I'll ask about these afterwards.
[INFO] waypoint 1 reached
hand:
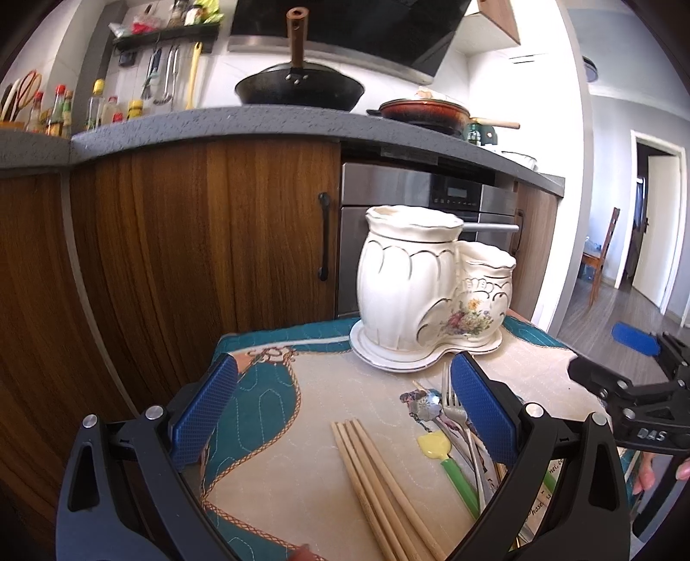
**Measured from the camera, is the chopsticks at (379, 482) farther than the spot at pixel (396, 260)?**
no

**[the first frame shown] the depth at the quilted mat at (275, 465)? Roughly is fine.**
15 centimetres

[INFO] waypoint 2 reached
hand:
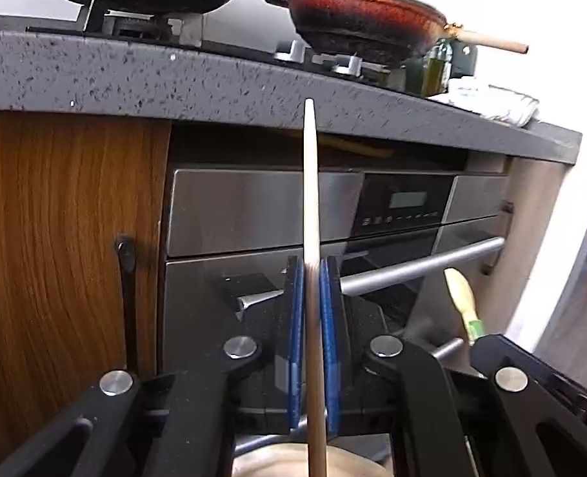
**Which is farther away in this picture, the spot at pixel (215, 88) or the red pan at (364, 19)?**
the red pan at (364, 19)

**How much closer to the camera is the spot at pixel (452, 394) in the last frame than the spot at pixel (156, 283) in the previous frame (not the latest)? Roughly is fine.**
28 centimetres

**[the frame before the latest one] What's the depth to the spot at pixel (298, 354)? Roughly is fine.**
27 centimetres

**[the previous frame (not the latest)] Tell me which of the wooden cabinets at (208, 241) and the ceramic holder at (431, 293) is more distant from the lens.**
the wooden cabinets

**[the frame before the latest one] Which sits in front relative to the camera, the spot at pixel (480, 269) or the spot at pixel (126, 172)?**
the spot at pixel (480, 269)

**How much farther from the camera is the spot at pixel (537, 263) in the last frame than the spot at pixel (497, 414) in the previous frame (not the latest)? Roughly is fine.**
92 centimetres

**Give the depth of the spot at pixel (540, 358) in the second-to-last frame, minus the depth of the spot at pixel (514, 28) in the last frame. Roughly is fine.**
-66 centimetres

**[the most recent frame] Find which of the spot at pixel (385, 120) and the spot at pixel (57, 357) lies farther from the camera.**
the spot at pixel (385, 120)

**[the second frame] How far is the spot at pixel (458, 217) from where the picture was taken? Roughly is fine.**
57 centimetres

